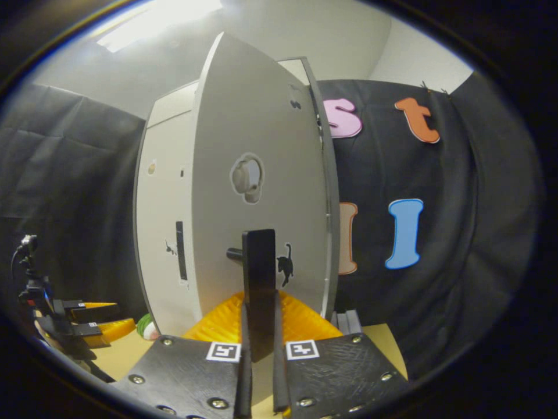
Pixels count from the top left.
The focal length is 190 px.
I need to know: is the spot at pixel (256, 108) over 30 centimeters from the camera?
no

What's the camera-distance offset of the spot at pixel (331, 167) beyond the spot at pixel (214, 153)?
~14.9 centimeters

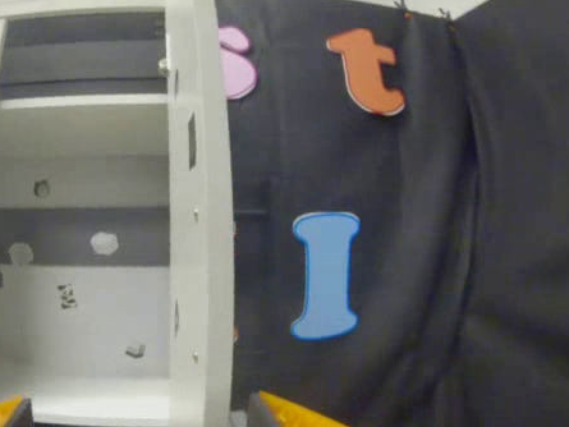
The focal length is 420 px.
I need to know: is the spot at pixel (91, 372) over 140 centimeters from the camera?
no

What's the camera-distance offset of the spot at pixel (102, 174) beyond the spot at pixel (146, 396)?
~18.8 centimeters

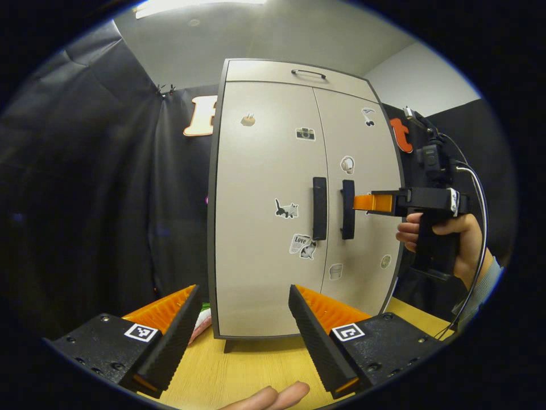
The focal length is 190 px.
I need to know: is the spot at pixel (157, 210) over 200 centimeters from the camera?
no

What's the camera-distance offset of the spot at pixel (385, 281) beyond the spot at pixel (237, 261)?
~6.1 centimeters

